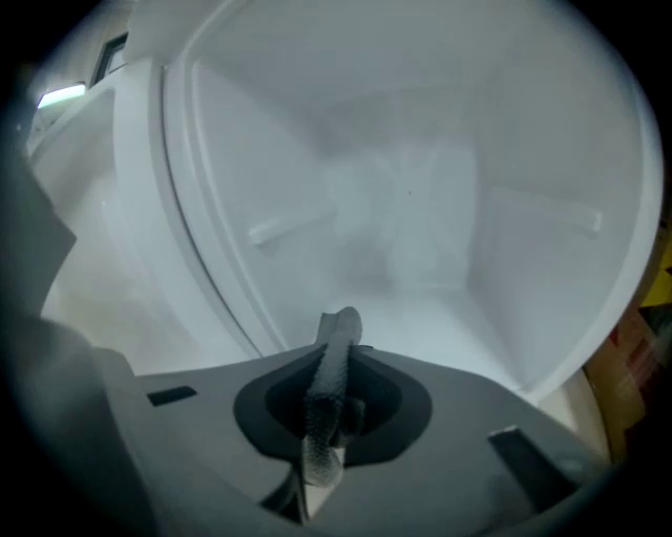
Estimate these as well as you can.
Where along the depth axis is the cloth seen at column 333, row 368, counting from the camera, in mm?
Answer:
The camera is 80 millimetres from the cloth seen at column 333, row 368.
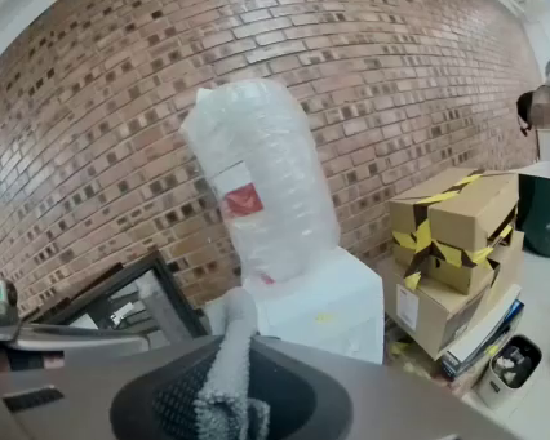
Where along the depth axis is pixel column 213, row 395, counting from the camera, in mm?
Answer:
The camera is 56 millimetres from pixel column 213, row 395.
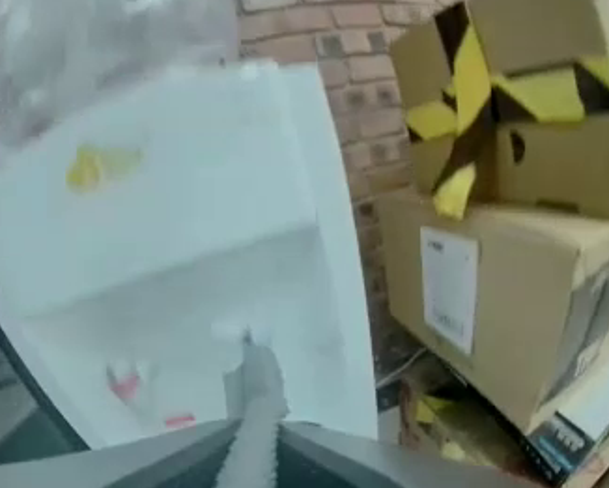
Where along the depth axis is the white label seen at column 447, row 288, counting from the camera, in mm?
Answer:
The camera is 354 millimetres from the white label seen at column 447, row 288.
